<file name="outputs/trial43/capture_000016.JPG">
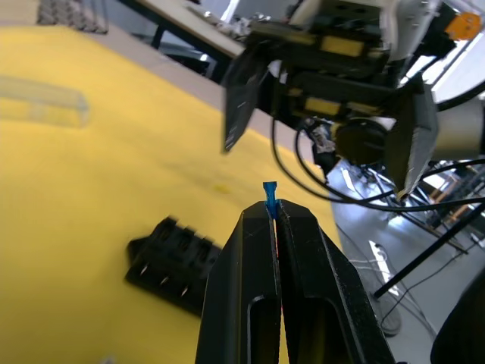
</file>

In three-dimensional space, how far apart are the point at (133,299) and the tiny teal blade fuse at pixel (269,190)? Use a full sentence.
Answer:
The Euclidean distance from the point at (133,299) to the tiny teal blade fuse at pixel (269,190) measures 13.4 centimeters.
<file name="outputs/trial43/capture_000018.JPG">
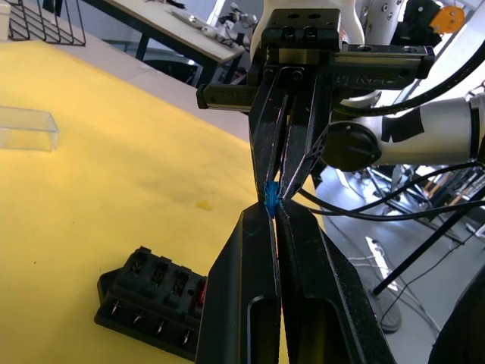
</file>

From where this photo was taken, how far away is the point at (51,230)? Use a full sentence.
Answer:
The picture puts the point at (51,230) at a depth of 21.3 centimeters.
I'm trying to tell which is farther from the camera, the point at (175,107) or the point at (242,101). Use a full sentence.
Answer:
Comparing how far the point at (175,107) and the point at (242,101) are from the camera, the farther is the point at (175,107).
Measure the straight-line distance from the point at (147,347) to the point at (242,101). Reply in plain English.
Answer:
Straight-line distance, the point at (147,347) to the point at (242,101): 15.7 centimeters.
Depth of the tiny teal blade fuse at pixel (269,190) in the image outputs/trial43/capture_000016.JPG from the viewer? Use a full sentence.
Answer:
Along the camera's viewing axis, the tiny teal blade fuse at pixel (269,190) in the image outputs/trial43/capture_000016.JPG is 10.1 centimeters out.
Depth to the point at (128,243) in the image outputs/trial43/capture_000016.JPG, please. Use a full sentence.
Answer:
The camera's distance to the point at (128,243) in the image outputs/trial43/capture_000016.JPG comes out to 20.8 centimeters.
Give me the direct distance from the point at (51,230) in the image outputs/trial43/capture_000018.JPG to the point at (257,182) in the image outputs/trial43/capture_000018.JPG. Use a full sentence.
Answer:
Measured in 3D, the distance from the point at (51,230) in the image outputs/trial43/capture_000018.JPG to the point at (257,182) in the image outputs/trial43/capture_000018.JPG is 18.2 centimeters.
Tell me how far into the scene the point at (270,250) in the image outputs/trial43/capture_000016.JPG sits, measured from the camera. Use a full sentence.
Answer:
The distance between the lens and the point at (270,250) in the image outputs/trial43/capture_000016.JPG is 6.7 centimeters.
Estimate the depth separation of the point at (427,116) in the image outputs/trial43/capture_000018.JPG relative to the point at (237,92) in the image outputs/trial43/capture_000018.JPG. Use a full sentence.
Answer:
Along the optical axis, the point at (427,116) in the image outputs/trial43/capture_000018.JPG is offset behind the point at (237,92) in the image outputs/trial43/capture_000018.JPG by 12.9 centimeters.
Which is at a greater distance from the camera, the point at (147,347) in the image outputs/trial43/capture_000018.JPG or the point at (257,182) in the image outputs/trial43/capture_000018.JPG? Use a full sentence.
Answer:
In terms of distance to the camera, between the point at (147,347) in the image outputs/trial43/capture_000018.JPG and the point at (257,182) in the image outputs/trial43/capture_000018.JPG the larger belongs to the point at (147,347) in the image outputs/trial43/capture_000018.JPG.
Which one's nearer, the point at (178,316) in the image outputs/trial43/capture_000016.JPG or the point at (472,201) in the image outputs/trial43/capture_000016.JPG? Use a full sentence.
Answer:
Of the point at (178,316) in the image outputs/trial43/capture_000016.JPG and the point at (472,201) in the image outputs/trial43/capture_000016.JPG, the shallower in depth is the point at (178,316) in the image outputs/trial43/capture_000016.JPG.
